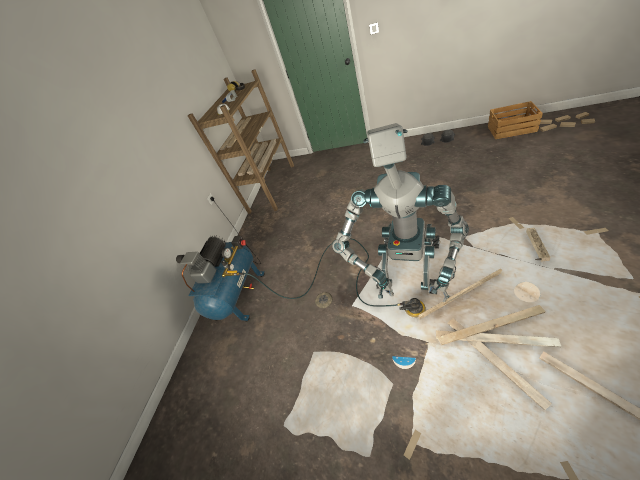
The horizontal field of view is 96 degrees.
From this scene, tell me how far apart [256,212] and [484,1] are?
3066mm

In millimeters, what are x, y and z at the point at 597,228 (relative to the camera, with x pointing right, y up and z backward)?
(2062, 85, -2122)

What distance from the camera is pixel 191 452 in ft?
6.129

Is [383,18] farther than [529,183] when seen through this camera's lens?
Yes

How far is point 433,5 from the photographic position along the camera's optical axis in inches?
106.17

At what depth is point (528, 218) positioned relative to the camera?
92.40 inches

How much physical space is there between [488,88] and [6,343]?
4387mm

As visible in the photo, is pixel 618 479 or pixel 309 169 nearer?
pixel 618 479

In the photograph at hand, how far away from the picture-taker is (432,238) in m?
2.122

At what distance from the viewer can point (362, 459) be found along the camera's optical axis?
1.596 m

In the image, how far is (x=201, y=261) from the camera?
2.153 metres

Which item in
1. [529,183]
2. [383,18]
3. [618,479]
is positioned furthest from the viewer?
[383,18]

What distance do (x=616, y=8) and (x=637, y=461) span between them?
11.444 feet

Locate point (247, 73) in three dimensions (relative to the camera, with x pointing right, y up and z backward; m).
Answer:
(-0.869, 1.995, -3.421)

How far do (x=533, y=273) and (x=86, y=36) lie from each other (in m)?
3.420

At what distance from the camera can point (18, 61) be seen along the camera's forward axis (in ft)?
4.988

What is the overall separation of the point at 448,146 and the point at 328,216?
5.372 ft

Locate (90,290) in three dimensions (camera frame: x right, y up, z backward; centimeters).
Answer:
(-142.9, -31.4, -177.8)

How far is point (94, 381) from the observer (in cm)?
176.3

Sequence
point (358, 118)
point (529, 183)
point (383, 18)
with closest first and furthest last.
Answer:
point (529, 183) < point (383, 18) < point (358, 118)

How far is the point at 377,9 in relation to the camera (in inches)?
109.59

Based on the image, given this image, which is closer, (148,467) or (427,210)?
(148,467)

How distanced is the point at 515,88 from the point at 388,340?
3069 mm
